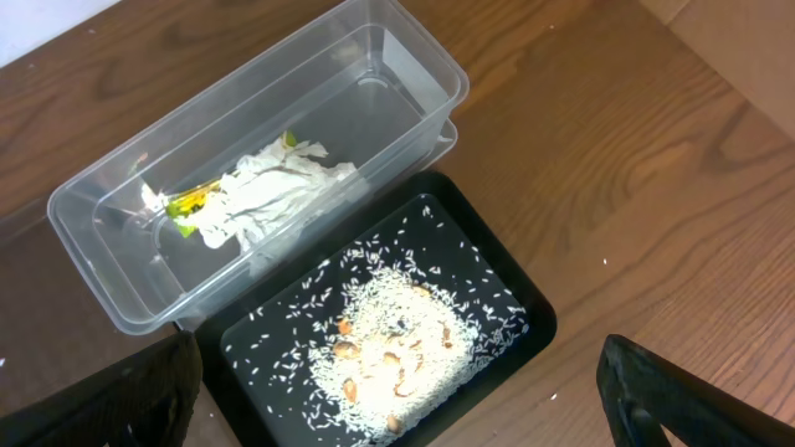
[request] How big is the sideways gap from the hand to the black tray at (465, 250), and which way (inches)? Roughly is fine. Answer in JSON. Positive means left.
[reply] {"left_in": -3}
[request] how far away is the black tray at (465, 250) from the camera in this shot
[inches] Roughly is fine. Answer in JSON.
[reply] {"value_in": 16}
